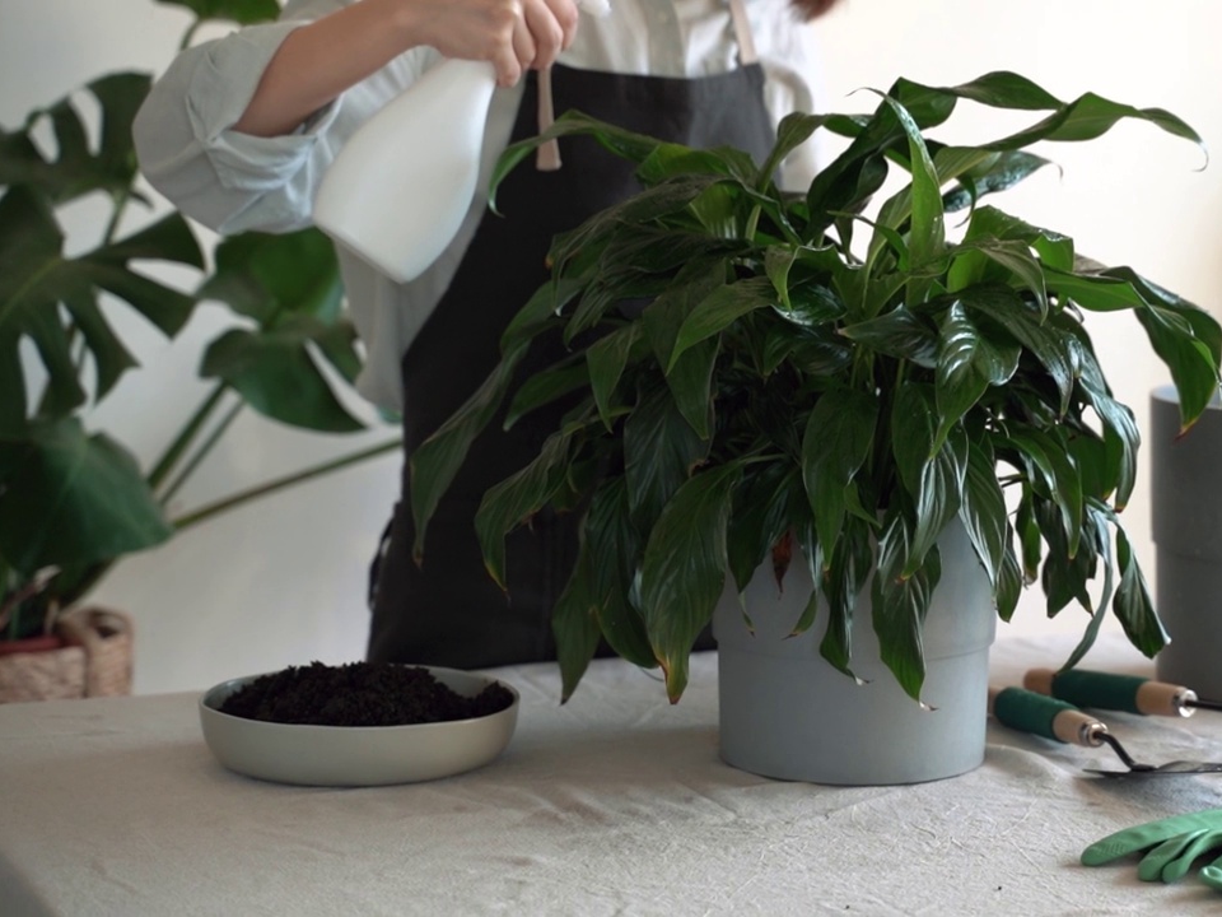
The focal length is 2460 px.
Input: Before I go further, how long is the gray shallow bowl, in m?
Output: 0.21
Input: how far away is the gray shallow bowl from the camera in this shot
(in m)
Output: 1.73
Input: What's the 3D distance the gray shallow bowl at column 357, row 741 to the green gardening glove at column 1214, row 839, in m?
Output: 0.60
